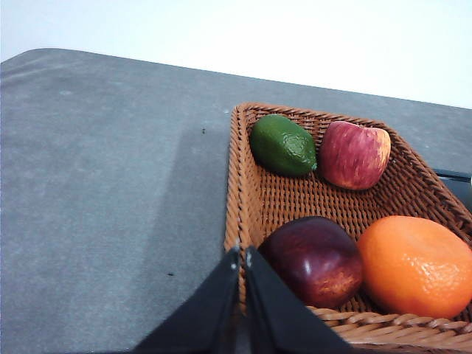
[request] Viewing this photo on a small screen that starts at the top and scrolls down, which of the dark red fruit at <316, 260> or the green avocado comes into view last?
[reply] the dark red fruit
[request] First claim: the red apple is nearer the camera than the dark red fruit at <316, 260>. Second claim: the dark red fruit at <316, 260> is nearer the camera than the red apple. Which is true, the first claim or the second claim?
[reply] the second claim
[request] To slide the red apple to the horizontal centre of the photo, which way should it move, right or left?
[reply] left
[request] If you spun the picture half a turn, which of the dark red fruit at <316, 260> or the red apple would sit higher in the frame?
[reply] the dark red fruit
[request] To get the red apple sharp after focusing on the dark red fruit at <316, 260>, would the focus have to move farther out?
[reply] yes
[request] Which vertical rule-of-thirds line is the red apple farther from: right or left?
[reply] left
